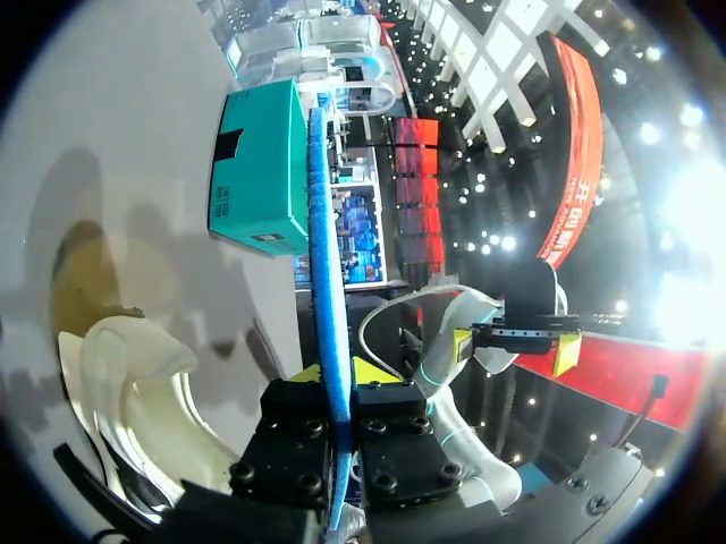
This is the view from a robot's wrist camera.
- What's the z-distance of the surface at (x=203, y=383) from the camera? Roughly is fine. Tell me briefly.
- The depth is 26 centimetres.
- Estimate how far from the lens the surface at (x=349, y=203) is. Roughly is fine. Tell me briefly.
- I'd say 608 centimetres.
- What's the distance to the surface at (x=273, y=336) from the camera position? Roughly is fine. Tell me briefly.
- 62 centimetres or so.
